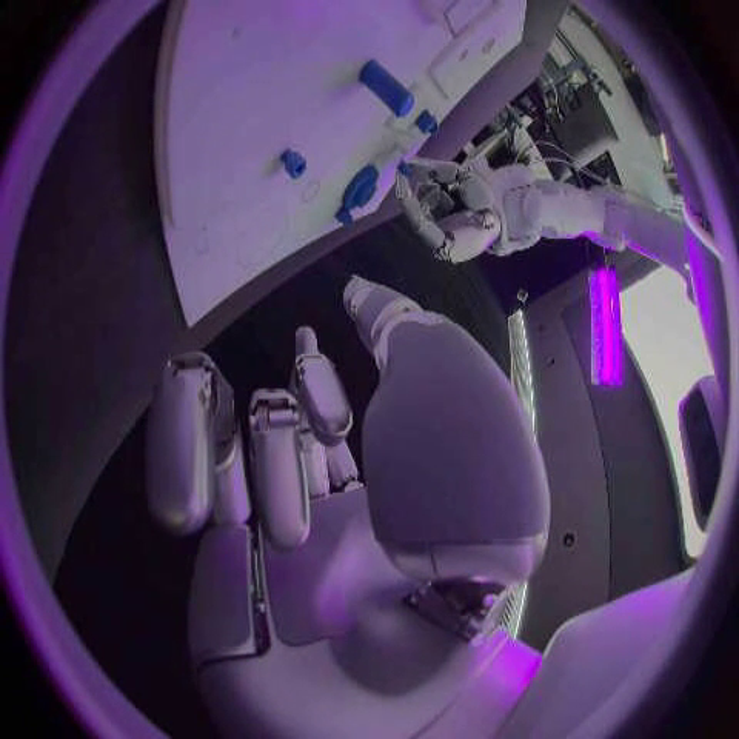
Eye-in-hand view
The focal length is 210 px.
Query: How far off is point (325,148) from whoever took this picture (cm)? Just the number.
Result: 13.7
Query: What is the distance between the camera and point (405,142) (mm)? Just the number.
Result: 230
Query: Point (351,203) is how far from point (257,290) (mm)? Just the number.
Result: 163
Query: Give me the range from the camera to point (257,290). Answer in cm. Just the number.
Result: 26.3
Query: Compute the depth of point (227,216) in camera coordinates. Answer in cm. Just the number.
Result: 11.2
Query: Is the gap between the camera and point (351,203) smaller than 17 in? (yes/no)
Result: yes
